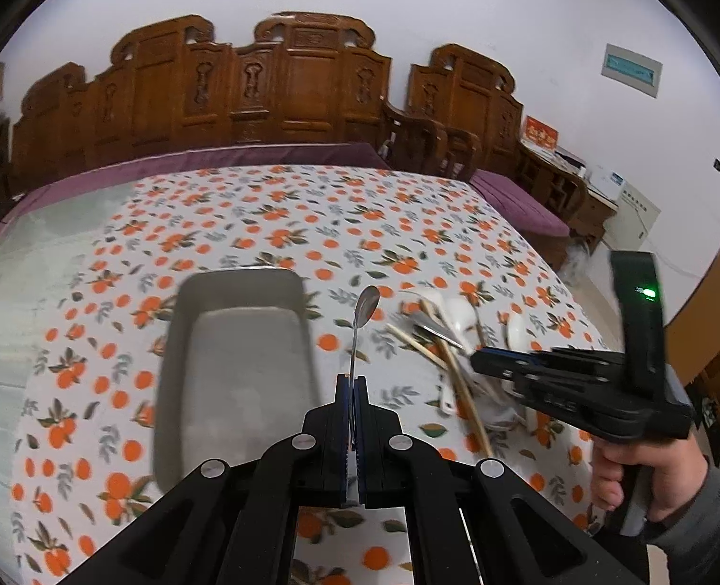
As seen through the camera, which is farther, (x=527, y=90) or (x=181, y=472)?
(x=527, y=90)

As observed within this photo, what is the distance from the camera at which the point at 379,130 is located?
1.20 m

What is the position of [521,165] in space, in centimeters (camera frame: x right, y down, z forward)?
(89.9, -72.0, 133.8)

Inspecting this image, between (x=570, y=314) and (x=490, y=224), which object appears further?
(x=490, y=224)

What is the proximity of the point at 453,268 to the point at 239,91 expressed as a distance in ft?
3.84

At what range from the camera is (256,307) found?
301 millimetres

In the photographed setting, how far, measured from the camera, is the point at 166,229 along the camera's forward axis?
0.39m

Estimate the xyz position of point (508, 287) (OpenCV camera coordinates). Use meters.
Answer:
(0.237, -0.012, 0.426)

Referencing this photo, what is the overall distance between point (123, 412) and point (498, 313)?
458mm

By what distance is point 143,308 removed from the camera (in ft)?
0.89

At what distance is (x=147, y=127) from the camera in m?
0.88

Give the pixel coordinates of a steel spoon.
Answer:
(366,305)

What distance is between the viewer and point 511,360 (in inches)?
7.57

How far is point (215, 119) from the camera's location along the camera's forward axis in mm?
979

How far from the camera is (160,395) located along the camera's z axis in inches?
6.54

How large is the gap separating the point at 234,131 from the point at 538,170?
4.841 ft

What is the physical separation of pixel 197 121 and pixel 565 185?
5.536ft

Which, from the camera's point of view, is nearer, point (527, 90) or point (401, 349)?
point (401, 349)
